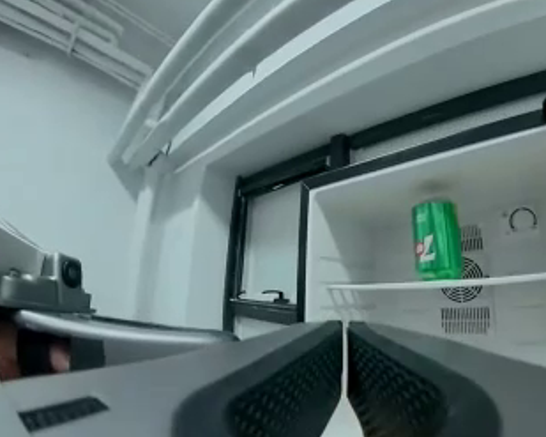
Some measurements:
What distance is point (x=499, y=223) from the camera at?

0.35 m

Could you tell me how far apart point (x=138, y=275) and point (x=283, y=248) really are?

1.23 m

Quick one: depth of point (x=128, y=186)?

2.45 m

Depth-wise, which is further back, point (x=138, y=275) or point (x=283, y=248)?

point (x=138, y=275)

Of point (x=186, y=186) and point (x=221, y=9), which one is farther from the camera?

point (x=186, y=186)

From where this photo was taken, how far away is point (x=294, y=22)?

0.89 m

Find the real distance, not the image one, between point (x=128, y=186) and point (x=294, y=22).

2.15 m

